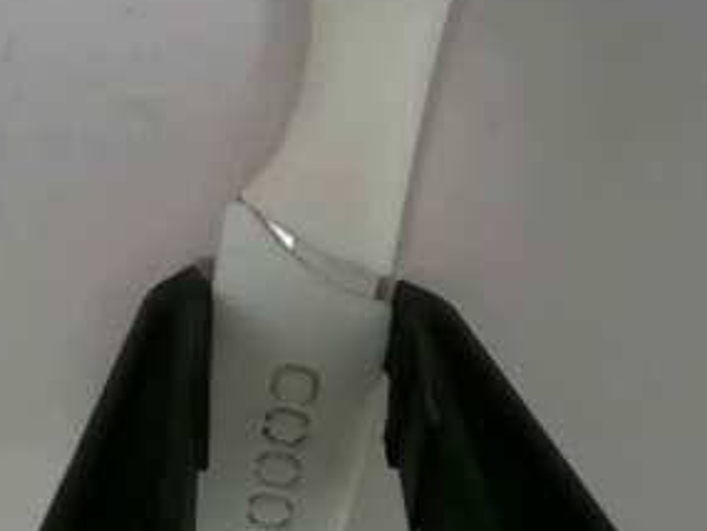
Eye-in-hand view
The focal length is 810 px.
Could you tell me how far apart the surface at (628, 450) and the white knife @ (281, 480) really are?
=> 53 millimeters
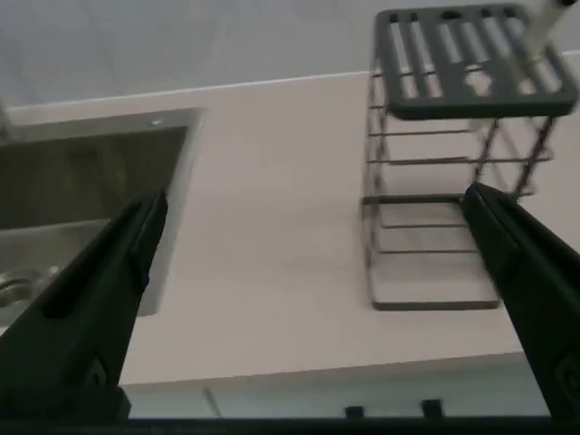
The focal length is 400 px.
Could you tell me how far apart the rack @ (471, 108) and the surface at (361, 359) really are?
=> 211 millimeters
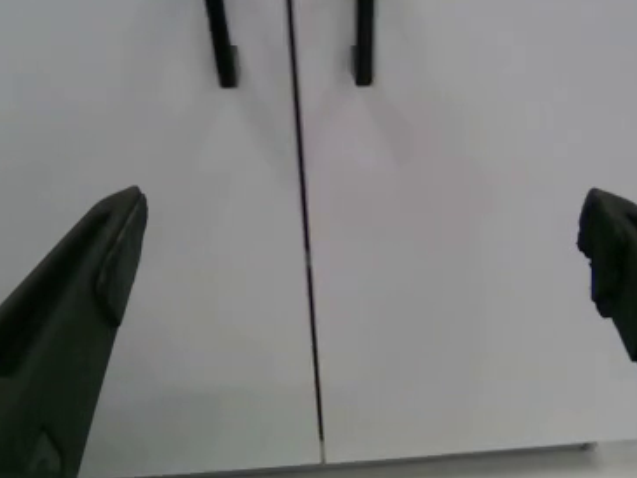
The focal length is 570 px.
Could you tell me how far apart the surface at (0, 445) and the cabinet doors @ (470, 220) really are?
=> 372 millimeters
